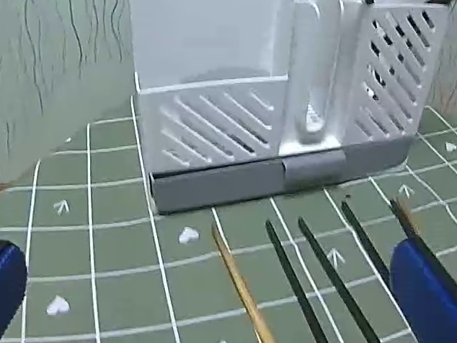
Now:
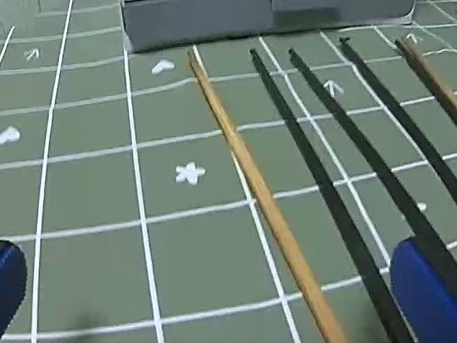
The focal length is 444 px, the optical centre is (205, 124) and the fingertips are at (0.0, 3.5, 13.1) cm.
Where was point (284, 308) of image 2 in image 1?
out of view
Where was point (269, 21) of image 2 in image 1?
[280, 187]
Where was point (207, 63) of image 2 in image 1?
[227, 233]
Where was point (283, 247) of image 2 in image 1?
out of view
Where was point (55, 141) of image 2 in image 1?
[102, 315]
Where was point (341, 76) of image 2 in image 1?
[342, 243]
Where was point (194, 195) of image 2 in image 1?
out of view
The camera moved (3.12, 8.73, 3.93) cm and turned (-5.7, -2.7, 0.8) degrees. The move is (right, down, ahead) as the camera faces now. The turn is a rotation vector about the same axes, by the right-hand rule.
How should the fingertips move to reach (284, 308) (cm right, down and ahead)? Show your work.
In image 1: out of view, so can't triangulate
Depth ≈ 15.7 cm
Right of the camera ≈ 3.0 cm
Down from the camera ≈ 7.0 cm
From the fingertips = (right, down, depth) - fingertips = (3.0, 7.0, 15.7) - (0.0, 3.5, 13.1) = (3.0, 3.5, 2.6) cm
If I closed now, would that point be between the fingertips? no
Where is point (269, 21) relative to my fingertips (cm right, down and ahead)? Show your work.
In image 1: (280, 187)
Lens distortion: small
Corrected for the turn = (280, 187) rotated by (5.7, 2.7, -0.8) degrees = (302, 142)
Disparity in y = 142 - 21 = 121 px
Pixels from centre = 142 - 124 = 18 px
Depth = (focal length × move down - pixels from centre × move ahead) / disparity = (444 × 8.73 - 18 × 3.93) / 121 = (3876.12 - 70.74) / 121 = 3805.38 / 121 = 31.4 cm
Right of the camera ≈ 4.6 cm
Down from the camera ≈ -7.5 cm
From the fingertips = (right, down, depth) - fingertips = (4.6, -7.5, 31.4) - (0.0, 3.5, 13.1) = (4.6, -11.0, 18.3) cm
If I closed now, would that point be between the fingertips? no
